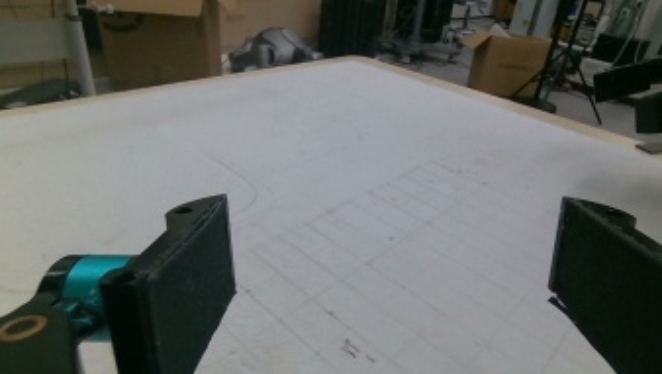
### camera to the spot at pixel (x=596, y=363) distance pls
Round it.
0.17 m

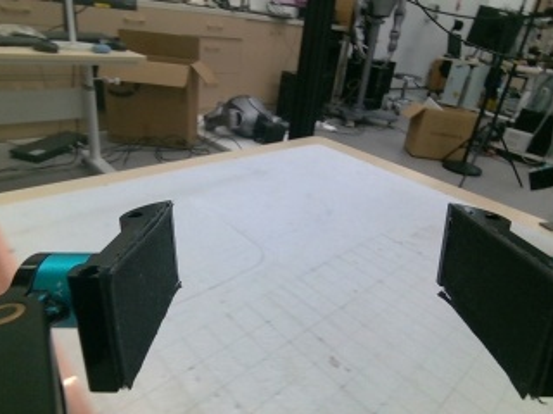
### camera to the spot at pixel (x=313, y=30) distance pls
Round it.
1.38 m

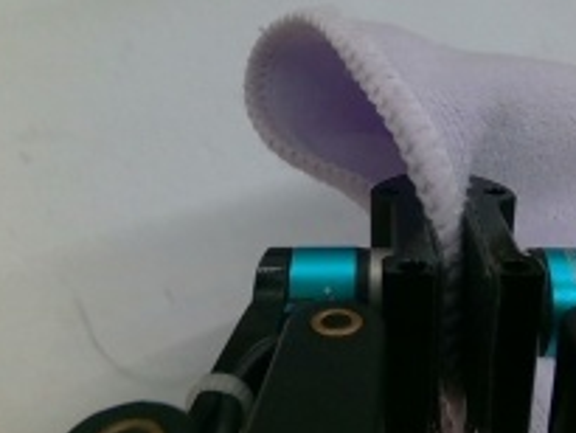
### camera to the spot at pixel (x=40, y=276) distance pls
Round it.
0.18 m

